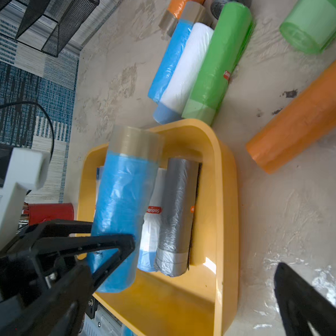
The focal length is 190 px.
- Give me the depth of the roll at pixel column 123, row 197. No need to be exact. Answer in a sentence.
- It's 18 cm away.
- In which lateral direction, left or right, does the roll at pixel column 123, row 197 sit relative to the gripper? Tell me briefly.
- Left, judging by the image.
